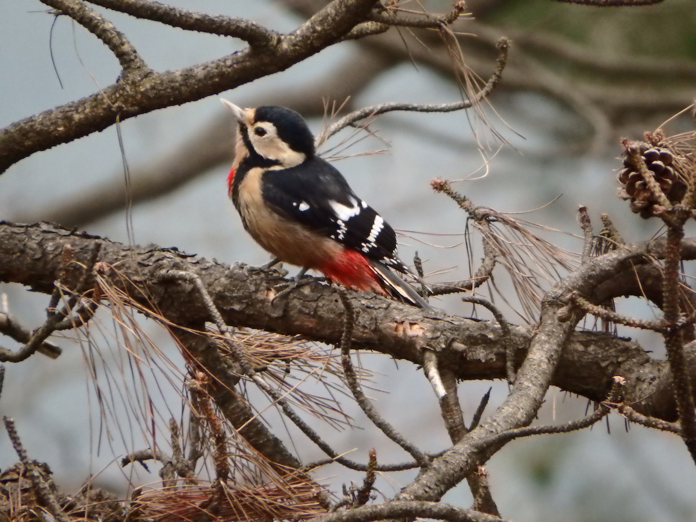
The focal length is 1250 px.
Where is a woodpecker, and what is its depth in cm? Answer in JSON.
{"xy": [309, 206], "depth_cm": 94.8}
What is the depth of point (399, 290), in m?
0.897
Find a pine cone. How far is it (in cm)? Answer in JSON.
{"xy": [660, 175], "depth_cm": 78.9}
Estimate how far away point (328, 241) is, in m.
0.945
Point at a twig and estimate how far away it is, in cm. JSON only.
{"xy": [419, 107], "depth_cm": 92.2}
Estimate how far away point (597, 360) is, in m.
0.803
